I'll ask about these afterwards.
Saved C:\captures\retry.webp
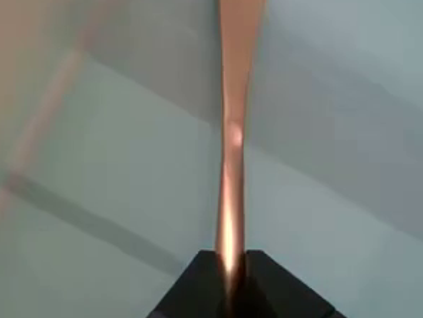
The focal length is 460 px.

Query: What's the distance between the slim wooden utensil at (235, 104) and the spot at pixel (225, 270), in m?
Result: The distance is about 0.056 m.
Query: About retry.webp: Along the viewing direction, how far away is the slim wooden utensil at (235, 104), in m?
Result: Roughly 0.135 m from the viewpoint.
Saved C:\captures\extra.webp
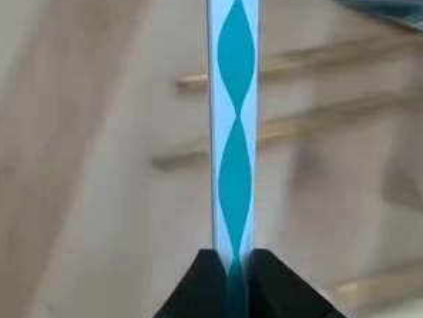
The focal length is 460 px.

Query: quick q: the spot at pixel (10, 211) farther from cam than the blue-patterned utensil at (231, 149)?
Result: yes
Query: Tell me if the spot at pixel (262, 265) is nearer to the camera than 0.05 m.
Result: no
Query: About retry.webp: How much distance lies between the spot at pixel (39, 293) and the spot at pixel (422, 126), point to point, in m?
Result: Estimated: 0.123 m.
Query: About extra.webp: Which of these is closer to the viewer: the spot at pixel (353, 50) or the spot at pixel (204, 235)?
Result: Pretty sure it's the spot at pixel (204, 235).
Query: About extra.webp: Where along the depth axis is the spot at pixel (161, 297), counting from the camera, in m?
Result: About 0.188 m from the camera.
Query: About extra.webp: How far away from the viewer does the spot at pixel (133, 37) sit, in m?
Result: 0.217 m from the camera.
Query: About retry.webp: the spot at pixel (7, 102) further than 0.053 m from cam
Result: yes
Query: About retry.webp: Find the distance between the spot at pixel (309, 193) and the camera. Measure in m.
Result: I'd say 0.138 m.
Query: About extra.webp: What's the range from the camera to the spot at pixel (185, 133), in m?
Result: Depth: 0.208 m.
